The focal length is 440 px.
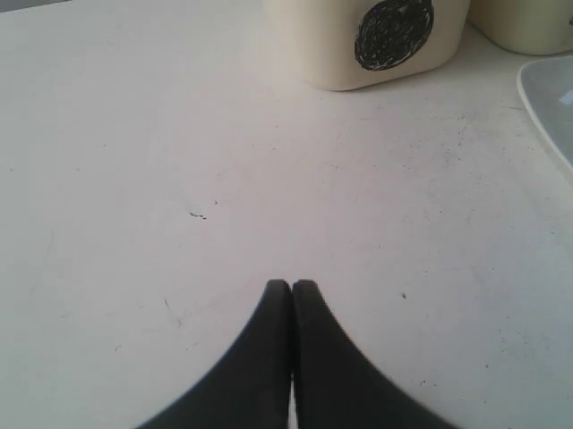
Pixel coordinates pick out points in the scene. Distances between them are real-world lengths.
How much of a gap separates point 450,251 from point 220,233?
147 mm

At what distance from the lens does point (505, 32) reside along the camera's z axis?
15.91 inches

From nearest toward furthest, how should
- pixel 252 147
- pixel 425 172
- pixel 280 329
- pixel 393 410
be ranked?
pixel 393 410 < pixel 280 329 < pixel 425 172 < pixel 252 147

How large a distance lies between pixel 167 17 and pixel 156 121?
0.213 m

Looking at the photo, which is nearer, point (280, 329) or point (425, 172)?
point (280, 329)

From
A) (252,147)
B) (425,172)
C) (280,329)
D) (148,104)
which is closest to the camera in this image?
(280,329)

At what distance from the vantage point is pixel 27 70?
486 mm

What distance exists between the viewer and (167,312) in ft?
0.843

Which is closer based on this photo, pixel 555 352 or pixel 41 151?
pixel 555 352

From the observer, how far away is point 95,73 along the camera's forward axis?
0.466m

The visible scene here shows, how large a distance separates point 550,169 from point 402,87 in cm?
14.0

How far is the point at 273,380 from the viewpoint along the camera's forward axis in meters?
0.072

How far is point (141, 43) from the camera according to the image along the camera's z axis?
1.650ft

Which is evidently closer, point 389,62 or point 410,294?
point 410,294

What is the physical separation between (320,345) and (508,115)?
33.5 cm

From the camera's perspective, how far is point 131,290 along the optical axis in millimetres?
271

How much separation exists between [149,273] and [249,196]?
0.285 ft

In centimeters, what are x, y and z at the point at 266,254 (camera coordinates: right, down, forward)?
(-1.2, 3.8, 28.0)

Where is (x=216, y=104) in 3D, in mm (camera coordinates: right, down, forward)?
(-64, -83, 406)

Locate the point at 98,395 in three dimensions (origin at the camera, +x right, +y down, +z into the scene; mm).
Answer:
(-95, 102, 226)

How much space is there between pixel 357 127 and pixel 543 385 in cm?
22.0

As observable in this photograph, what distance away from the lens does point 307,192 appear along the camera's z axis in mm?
315

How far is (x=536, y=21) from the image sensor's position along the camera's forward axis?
377mm
